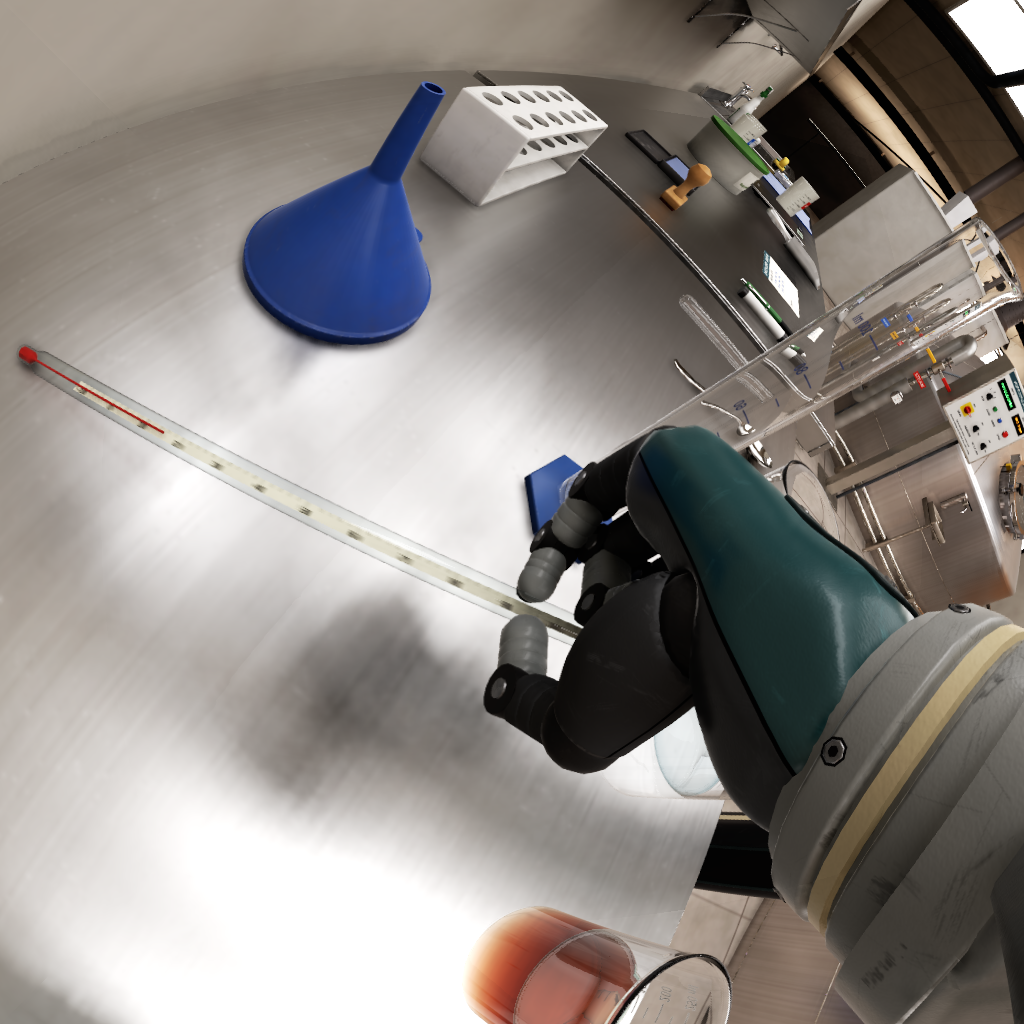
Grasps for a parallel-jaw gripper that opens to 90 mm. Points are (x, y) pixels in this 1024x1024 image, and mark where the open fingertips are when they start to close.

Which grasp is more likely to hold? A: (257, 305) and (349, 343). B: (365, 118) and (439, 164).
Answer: B

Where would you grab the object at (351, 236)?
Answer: [[350, 121], [447, 169]]

